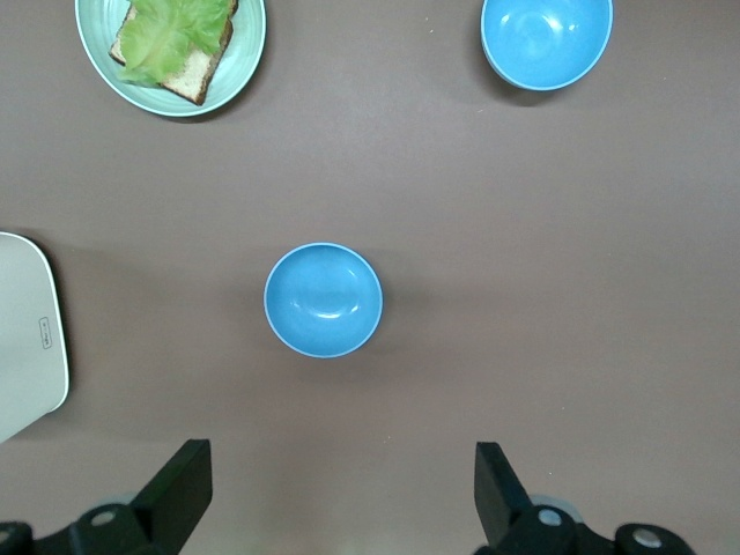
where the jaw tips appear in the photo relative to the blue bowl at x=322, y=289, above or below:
below
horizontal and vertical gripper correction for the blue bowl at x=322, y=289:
left 5.3 cm, then up 2.0 cm
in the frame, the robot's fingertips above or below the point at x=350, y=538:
above
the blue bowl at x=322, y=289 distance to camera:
54.7 cm
